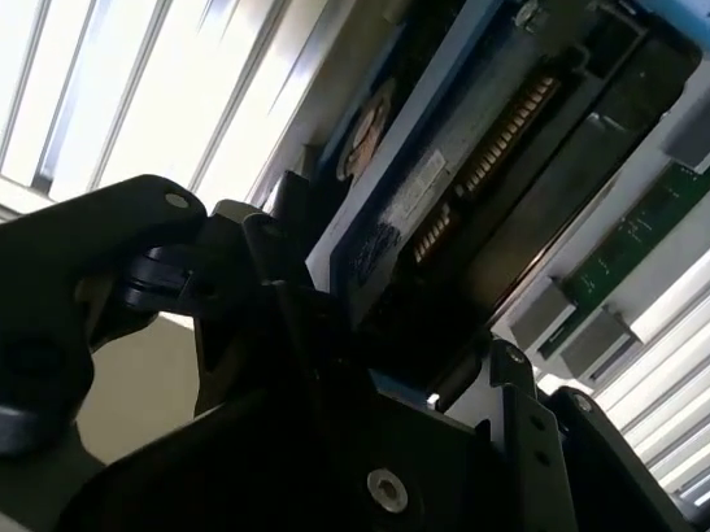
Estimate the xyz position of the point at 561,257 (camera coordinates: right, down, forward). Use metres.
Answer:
(0.102, -0.004, 0.253)

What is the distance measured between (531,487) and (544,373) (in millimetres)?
239

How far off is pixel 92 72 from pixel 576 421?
8.65 inches

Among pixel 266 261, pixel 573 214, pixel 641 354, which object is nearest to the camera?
pixel 573 214

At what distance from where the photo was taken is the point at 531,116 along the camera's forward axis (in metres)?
0.078

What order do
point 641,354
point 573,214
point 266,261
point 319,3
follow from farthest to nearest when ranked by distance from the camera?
point 641,354, point 319,3, point 266,261, point 573,214

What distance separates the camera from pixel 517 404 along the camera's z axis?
0.306ft

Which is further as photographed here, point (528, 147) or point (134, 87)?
point (134, 87)

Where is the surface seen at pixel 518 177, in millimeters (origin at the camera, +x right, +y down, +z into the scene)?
(26, -14, 80)

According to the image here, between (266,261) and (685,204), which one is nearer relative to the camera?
(266,261)

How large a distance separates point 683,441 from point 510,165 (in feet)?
1.132

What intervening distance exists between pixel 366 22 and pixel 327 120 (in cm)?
4.2

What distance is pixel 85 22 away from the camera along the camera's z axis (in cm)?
20.2

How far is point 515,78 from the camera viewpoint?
8.1 centimetres

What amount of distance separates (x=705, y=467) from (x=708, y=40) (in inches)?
15.15

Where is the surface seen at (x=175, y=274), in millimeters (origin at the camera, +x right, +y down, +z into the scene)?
(-32, 2, 92)

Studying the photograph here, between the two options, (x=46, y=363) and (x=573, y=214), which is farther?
(x=573, y=214)

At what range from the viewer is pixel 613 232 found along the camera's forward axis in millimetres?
244

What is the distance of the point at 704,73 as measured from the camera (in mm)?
212

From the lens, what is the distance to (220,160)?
0.760 feet

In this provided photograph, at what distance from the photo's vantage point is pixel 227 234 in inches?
4.13

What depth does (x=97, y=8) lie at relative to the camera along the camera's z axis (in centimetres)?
20.0

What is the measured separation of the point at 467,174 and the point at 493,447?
0.150ft
